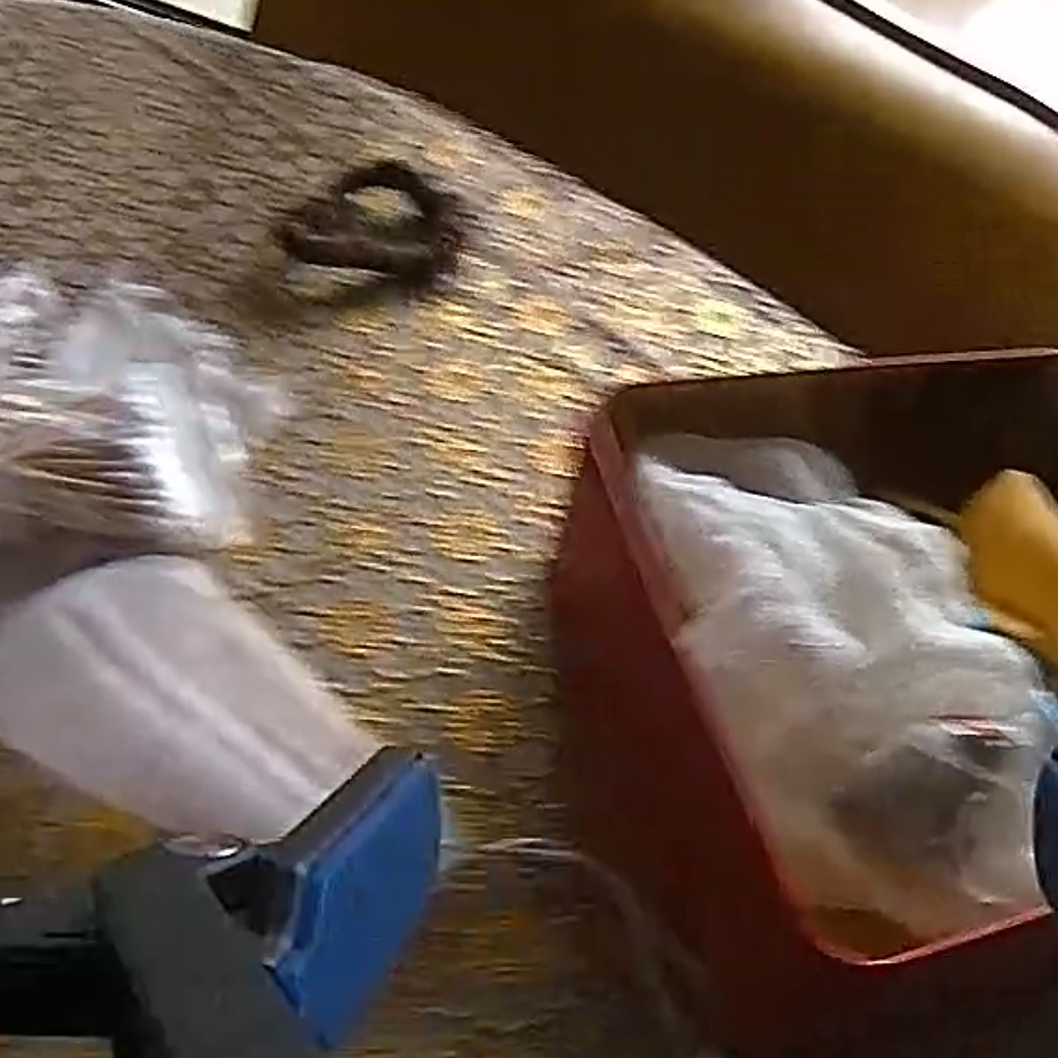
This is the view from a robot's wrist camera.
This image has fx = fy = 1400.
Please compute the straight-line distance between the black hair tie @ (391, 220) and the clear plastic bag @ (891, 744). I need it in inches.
About 11.4 inches.
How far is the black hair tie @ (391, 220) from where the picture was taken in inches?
About 19.6 inches.
